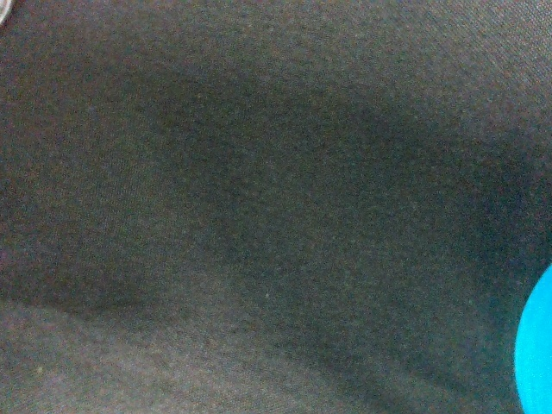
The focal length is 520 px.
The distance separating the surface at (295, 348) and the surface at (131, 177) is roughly five centimetres.
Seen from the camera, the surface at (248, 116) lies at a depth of eleven centimetres.
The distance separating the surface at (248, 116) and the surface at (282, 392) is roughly six centimetres.
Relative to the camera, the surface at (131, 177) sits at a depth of eleven centimetres.
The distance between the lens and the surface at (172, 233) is eleven centimetres.
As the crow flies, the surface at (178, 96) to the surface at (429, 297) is seven centimetres.
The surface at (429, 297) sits eleven centimetres from the camera.
